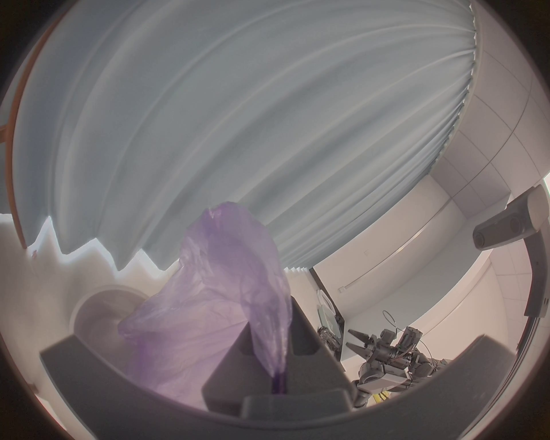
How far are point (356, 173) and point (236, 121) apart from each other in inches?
23.45

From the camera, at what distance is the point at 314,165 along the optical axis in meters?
0.482

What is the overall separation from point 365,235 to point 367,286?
2.517 feet

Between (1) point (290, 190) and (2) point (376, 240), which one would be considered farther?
(2) point (376, 240)

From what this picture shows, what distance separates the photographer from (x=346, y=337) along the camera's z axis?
1.375 metres

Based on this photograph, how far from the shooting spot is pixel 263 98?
0.887ft

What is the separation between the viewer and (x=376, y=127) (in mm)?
426

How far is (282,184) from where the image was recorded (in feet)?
1.648

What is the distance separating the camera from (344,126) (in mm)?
420

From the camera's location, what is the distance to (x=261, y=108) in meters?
0.290

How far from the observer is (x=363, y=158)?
586 millimetres

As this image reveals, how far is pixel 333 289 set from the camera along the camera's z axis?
80.23 inches

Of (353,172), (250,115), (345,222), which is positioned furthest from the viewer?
(345,222)

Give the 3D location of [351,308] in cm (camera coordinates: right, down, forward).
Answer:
(113.8, 131.6, 185.7)

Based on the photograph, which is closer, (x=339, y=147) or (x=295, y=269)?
(x=339, y=147)

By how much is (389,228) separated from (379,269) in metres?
0.649

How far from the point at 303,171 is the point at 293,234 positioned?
0.469 metres

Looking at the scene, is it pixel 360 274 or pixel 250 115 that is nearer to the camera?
pixel 250 115

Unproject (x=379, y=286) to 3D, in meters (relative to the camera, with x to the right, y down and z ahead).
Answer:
(1.544, 0.974, 1.794)

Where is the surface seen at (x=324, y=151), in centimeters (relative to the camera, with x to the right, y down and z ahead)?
(16.5, -23.3, 46.0)

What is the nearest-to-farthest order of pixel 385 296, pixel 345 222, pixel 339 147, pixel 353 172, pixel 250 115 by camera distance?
pixel 250 115 < pixel 339 147 < pixel 353 172 < pixel 345 222 < pixel 385 296

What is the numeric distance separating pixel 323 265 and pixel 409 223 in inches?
59.84

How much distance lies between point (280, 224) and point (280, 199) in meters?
0.201
